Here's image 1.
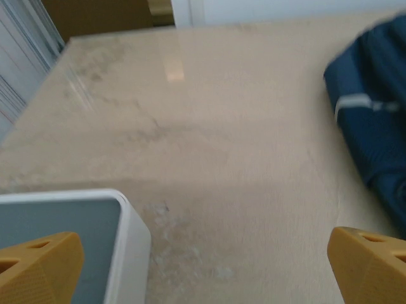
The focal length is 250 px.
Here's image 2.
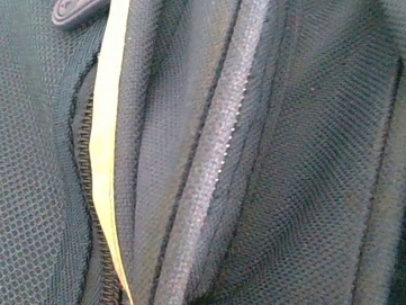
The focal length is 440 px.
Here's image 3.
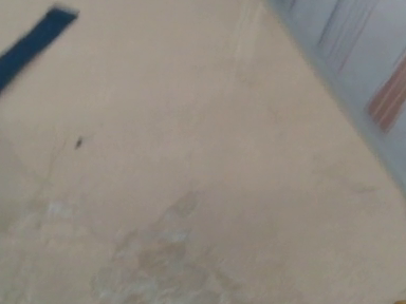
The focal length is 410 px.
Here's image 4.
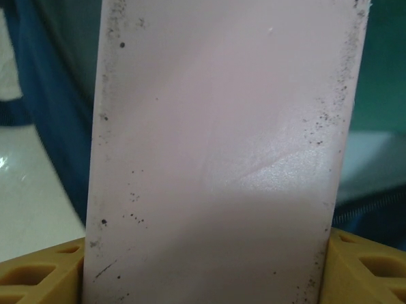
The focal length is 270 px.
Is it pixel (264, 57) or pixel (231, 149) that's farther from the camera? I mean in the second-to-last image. Pixel (264, 57) is the farther one.
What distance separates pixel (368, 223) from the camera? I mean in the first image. 200 millimetres from the camera.
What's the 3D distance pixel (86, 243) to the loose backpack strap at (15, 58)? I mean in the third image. It comes to 181 millimetres.
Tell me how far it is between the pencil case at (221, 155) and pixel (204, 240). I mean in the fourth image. Around 21 millimetres, point to point.
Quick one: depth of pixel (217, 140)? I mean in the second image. Looks like 74 millimetres.
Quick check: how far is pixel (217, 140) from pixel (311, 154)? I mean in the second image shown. Straight line: 32 millimetres.
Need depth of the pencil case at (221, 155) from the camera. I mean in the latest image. The pencil case at (221, 155) sits about 65 millimetres away.
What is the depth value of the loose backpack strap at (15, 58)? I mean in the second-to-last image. I'd estimate 333 millimetres.
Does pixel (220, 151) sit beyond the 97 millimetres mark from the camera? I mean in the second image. No
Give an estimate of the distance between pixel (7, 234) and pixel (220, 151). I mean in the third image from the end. About 73 millimetres apart.
